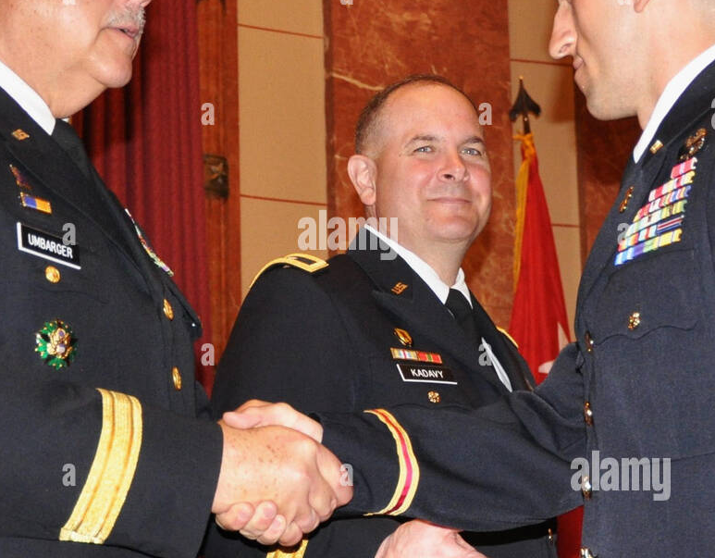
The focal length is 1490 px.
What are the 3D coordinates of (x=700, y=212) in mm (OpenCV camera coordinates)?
(559, -109, 2433)

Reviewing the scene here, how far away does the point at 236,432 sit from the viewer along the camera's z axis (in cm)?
280

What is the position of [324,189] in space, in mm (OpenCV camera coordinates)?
(-152, -409, 6788)

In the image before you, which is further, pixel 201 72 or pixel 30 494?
pixel 201 72

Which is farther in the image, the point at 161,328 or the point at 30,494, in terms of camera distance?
the point at 161,328

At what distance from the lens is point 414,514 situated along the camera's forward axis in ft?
10.2

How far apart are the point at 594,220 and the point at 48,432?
5206 mm

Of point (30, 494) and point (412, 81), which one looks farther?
point (412, 81)

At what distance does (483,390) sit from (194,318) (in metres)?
0.91

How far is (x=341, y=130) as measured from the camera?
6.77 metres

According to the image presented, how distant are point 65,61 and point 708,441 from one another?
1.45m

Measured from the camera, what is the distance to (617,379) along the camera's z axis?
253cm

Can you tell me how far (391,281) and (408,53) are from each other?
10.9 ft

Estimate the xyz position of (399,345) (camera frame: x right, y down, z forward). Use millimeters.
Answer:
(101, 162, 3630)

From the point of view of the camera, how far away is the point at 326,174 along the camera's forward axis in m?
6.80

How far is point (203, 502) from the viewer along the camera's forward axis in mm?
2493

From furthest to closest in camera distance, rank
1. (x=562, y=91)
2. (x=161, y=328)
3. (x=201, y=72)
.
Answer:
(x=562, y=91), (x=201, y=72), (x=161, y=328)

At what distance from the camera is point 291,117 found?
22.2ft

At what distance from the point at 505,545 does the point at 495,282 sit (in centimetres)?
342

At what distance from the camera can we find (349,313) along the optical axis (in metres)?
3.60

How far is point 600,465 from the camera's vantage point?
2.52 meters

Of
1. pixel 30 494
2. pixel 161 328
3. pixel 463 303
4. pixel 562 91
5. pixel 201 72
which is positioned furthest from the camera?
pixel 562 91

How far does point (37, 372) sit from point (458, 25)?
503cm
